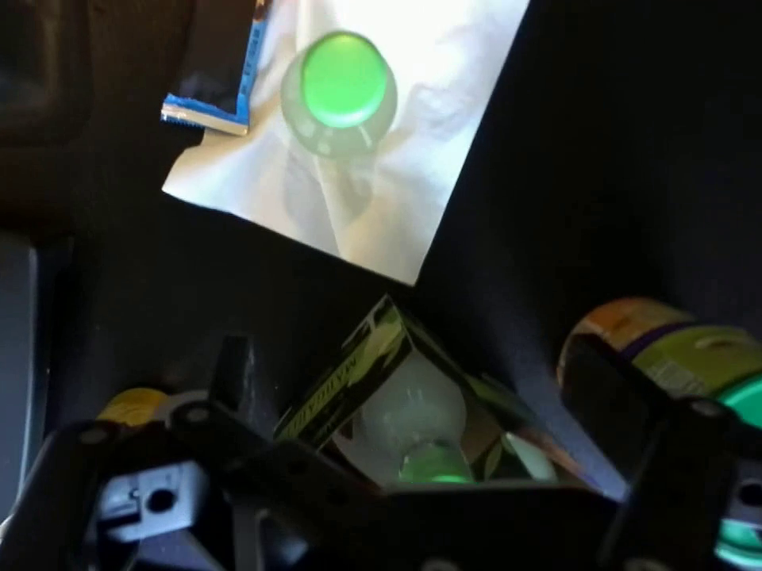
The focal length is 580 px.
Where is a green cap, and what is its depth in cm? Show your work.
Pixel: (342, 66)
Opposite edges: (344, 32), (344, 128)
Size in the image = 128 - 32 = 96 px
True size: about 2.7 cm
Distance = focal length * true size / size in the image = 580 * 2.7 / 96 = 16.3 cm
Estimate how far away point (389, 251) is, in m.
0.339
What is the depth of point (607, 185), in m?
0.335
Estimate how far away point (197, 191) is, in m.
0.326
